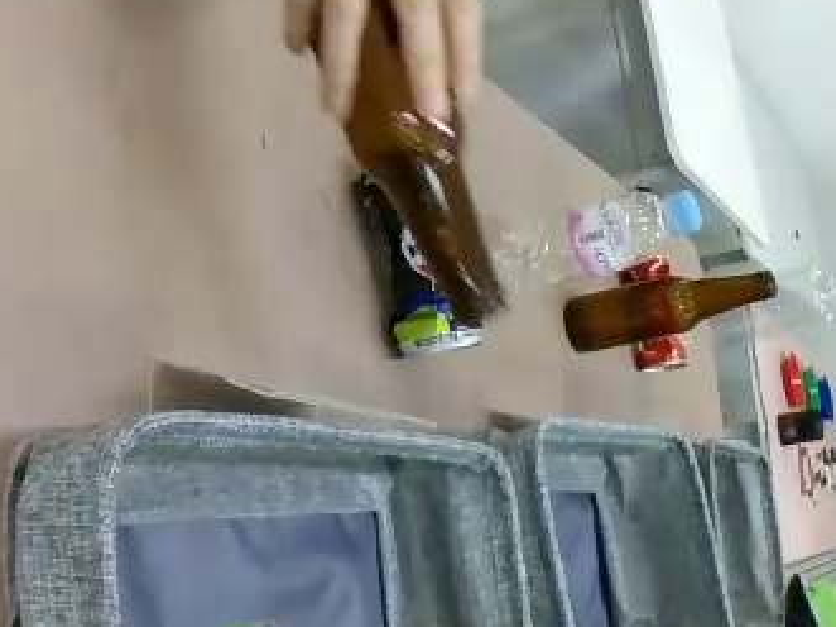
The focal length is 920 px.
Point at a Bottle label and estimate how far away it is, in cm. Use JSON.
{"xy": [602, 231], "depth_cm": 68.4}
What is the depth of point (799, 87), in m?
2.816
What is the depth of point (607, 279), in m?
0.941
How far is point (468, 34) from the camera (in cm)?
41.2
